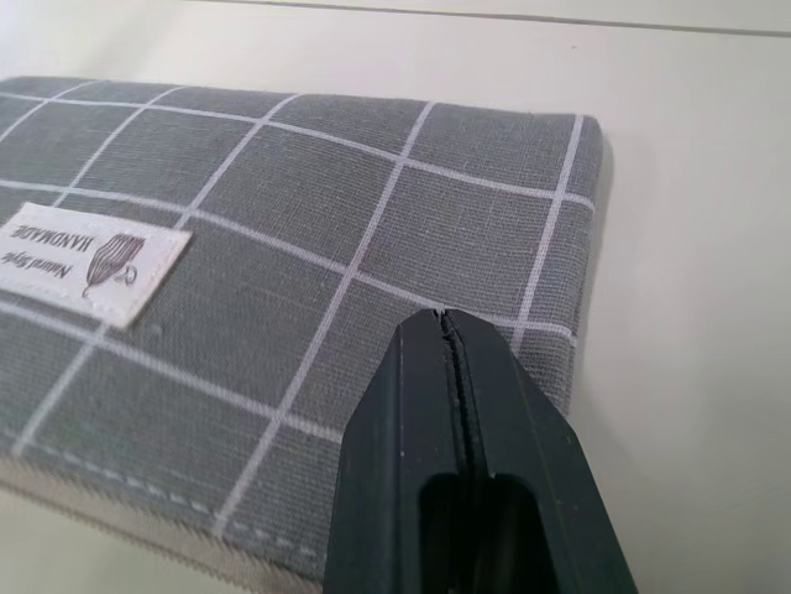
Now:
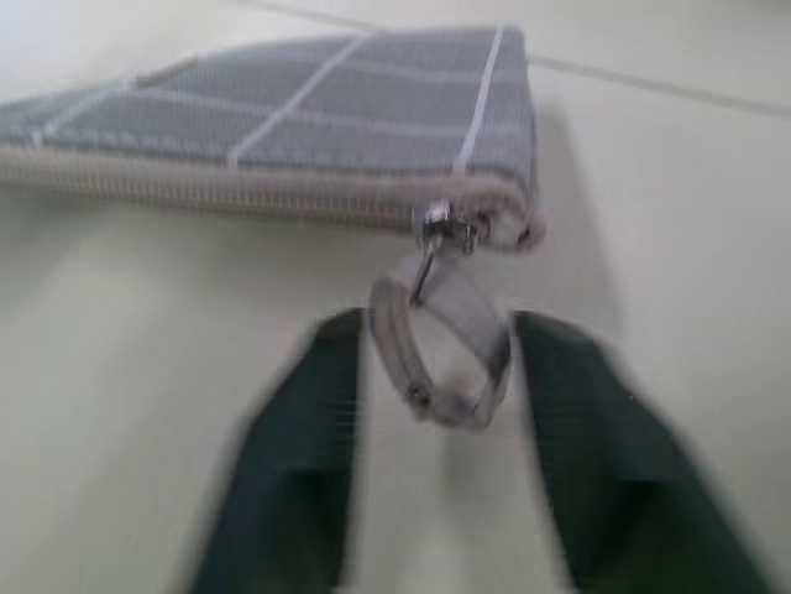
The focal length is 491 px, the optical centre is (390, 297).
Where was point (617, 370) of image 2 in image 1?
on the gripper
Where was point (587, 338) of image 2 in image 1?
on the gripper
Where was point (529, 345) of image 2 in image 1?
on the gripper
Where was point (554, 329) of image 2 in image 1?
on the gripper
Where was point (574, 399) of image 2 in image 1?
on the gripper
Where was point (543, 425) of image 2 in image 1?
on the gripper
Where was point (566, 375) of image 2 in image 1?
on the gripper
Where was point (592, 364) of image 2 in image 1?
on the gripper
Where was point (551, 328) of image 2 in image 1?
on the gripper
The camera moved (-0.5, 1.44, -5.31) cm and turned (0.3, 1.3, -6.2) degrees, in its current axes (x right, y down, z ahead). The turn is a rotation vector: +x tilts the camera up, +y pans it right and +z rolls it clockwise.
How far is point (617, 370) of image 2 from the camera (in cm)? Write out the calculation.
Same point in image 1: it moves with the camera, so can't triangulate
Depth by eye ≈ 7.4 cm
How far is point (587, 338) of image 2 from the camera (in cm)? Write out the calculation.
Same point in image 1: it moves with the camera, so can't triangulate
Depth by eye ≈ 8.1 cm
